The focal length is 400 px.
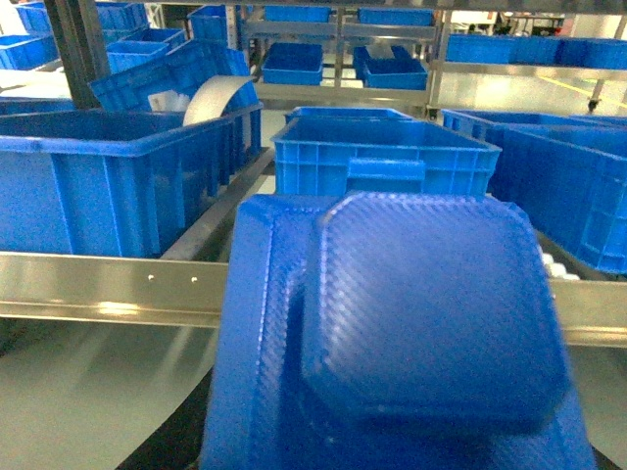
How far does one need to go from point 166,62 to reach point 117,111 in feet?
0.518

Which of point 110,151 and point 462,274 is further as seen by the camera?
point 110,151

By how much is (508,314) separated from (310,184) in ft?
1.647

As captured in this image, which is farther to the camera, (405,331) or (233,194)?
(233,194)

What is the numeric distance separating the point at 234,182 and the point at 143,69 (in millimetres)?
329

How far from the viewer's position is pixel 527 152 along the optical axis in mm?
771

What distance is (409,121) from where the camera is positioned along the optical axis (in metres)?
0.916

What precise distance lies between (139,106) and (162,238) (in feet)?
1.780

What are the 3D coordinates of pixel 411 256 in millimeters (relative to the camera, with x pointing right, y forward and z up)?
(15, 68, -2)

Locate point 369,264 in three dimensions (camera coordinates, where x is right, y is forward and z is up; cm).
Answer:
(0.8, 6.6, -0.4)

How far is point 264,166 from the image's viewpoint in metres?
1.100

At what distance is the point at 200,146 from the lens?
691 millimetres

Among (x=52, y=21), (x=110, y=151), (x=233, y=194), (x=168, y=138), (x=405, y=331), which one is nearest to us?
(x=405, y=331)

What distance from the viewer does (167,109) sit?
0.939 m

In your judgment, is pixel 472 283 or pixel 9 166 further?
pixel 9 166

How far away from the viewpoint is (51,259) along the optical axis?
0.501 metres

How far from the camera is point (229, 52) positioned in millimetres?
1063

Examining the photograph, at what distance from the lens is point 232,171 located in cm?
95.8

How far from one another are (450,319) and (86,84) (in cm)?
130.7

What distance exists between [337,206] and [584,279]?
2.249 ft

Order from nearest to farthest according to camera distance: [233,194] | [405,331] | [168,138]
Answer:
1. [405,331]
2. [168,138]
3. [233,194]

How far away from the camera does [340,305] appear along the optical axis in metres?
0.062

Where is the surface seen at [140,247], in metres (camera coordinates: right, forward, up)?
(-0.239, 0.516, -0.005)
